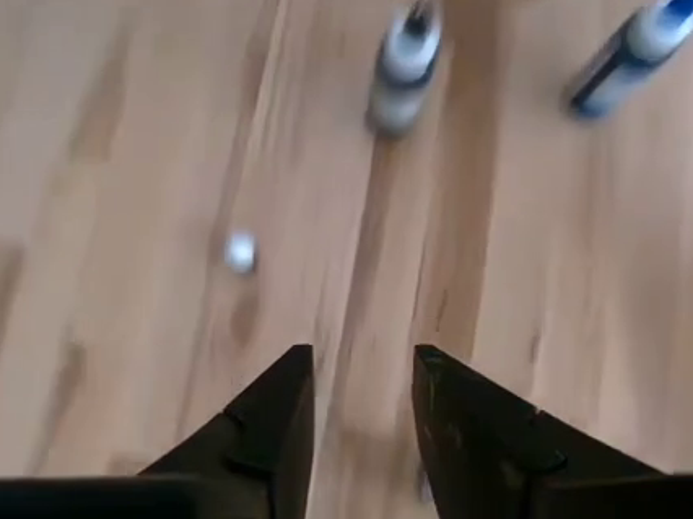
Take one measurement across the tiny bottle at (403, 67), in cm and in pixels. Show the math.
Physical span ≈ 3.1 cm
Edge pixels: (378, 61), (432, 74)
Span in pixels = √((432 - 378)² + (74 - 61)²) = 56 px
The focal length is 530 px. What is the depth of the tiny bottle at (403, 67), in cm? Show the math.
Distance = focal length · physical span / span in pixels = 530 · 3.1 / 56 = 29.3 cm
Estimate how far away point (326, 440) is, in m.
0.338
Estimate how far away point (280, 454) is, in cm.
6.5
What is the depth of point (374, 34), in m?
0.386
